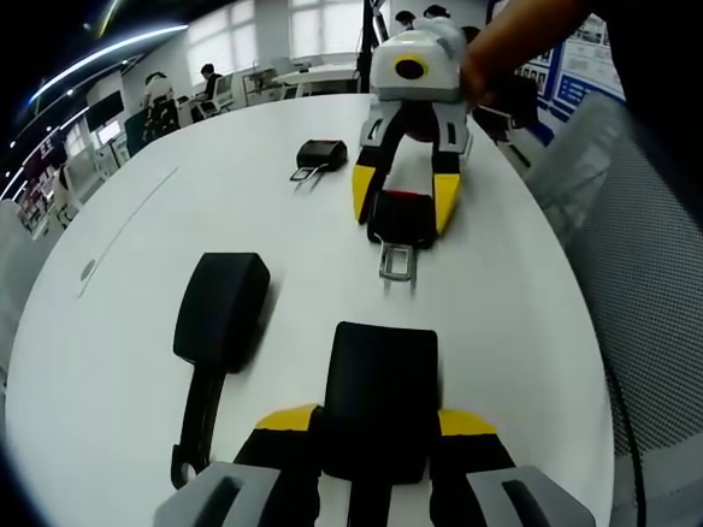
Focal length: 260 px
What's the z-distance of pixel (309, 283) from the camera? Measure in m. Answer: 0.175
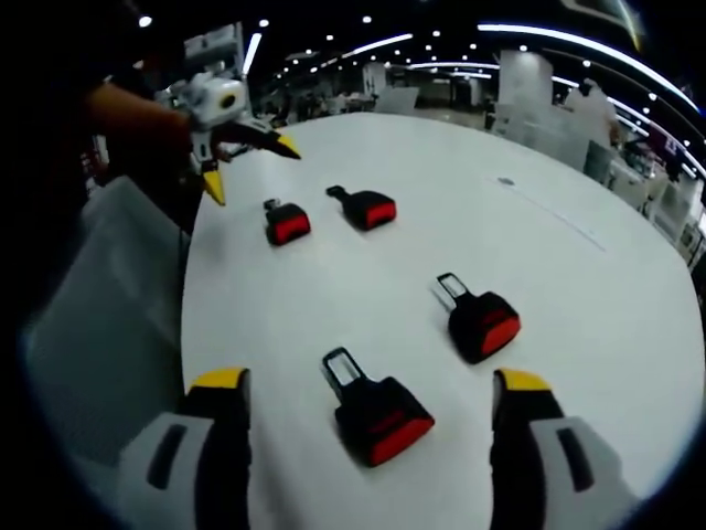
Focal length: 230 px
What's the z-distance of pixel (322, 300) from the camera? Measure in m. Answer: 0.218
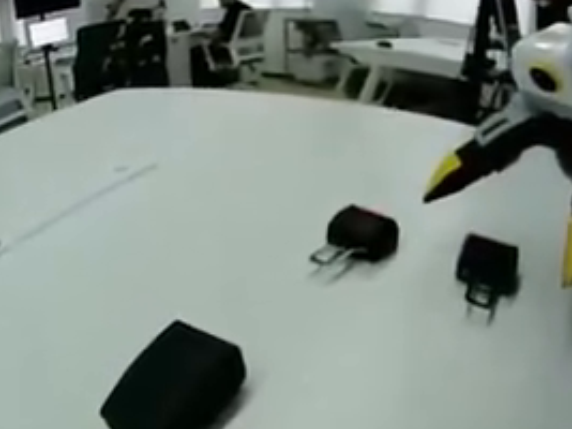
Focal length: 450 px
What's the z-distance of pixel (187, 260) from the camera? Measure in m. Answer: 0.373
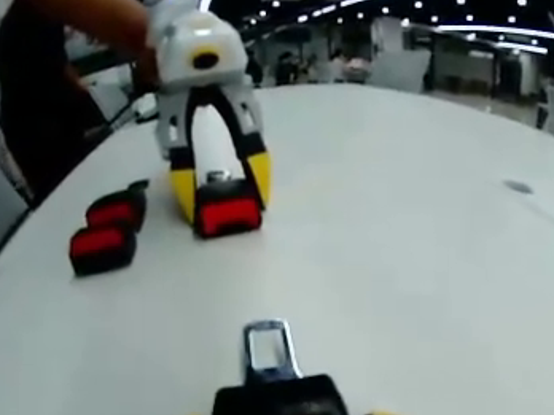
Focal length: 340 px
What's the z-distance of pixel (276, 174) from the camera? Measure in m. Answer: 0.393
